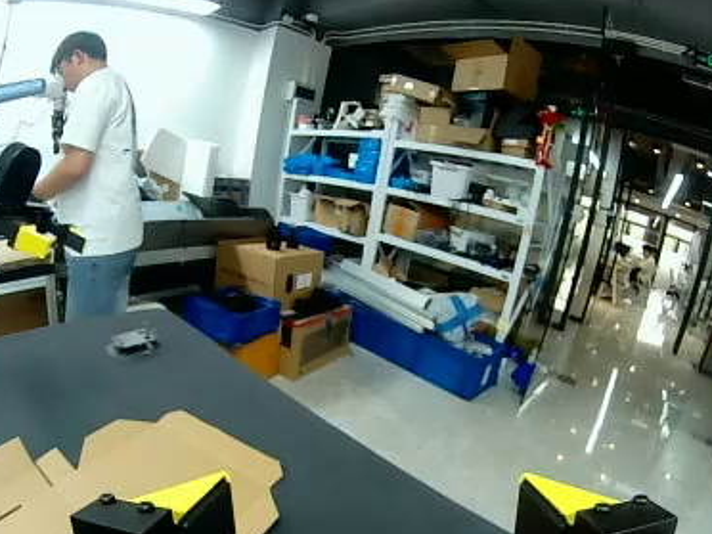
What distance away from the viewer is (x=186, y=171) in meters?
3.12

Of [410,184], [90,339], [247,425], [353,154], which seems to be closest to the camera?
[247,425]

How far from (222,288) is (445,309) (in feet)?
4.21

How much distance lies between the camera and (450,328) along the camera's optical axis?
2.32 m

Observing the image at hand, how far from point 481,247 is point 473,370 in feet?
2.95

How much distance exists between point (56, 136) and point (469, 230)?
2566 mm

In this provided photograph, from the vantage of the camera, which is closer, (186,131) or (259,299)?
(259,299)

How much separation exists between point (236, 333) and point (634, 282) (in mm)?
5624

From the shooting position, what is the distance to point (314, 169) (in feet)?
11.28

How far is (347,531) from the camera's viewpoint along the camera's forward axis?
350mm

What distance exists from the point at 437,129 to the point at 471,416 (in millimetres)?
1852

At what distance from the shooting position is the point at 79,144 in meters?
0.95

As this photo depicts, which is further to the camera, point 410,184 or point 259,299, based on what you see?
point 410,184

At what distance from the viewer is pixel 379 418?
187.3 centimetres

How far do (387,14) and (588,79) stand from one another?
5.658ft

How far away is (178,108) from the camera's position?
3033 mm

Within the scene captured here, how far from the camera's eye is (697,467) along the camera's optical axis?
5.133ft

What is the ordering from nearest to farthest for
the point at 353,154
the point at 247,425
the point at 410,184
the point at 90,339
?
1. the point at 247,425
2. the point at 90,339
3. the point at 410,184
4. the point at 353,154

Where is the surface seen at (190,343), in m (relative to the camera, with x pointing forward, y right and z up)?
(0.716, -0.319, -0.138)

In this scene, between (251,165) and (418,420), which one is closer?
(418,420)

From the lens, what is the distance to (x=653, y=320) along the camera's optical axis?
448.7cm

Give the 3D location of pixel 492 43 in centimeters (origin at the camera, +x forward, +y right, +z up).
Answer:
(212.3, 81.3, 142.0)

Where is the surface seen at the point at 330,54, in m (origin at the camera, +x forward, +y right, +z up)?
(3.832, -0.284, 2.258)
